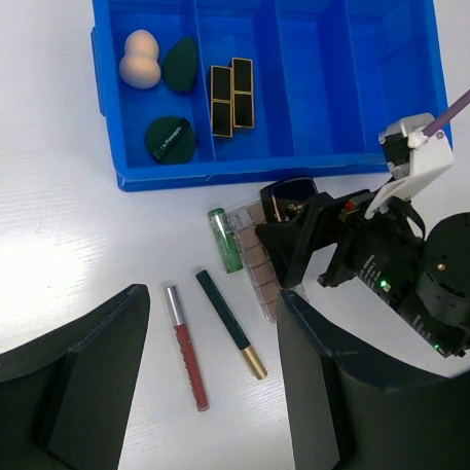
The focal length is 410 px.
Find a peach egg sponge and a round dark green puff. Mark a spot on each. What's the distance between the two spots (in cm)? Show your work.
Peach egg sponge: at (141, 59), depth: about 37.5 cm
Round dark green puff: at (170, 139), depth: about 40.2 cm
Offset in the image plane: about 7.2 cm
Depth offset = 40.2 - 37.5 = 2.7 cm
Total distance = sqrt(offset in the image plane^2 + depth offset^2) = sqrt(7.2^2 + 2.7^2) = 7.7 cm
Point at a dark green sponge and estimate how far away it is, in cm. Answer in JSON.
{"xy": [180, 64], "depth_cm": 39.7}
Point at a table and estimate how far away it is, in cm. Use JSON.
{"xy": [0, 206], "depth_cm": 37.2}
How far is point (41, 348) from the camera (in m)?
0.088
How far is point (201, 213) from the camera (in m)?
0.427
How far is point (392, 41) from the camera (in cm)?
47.0
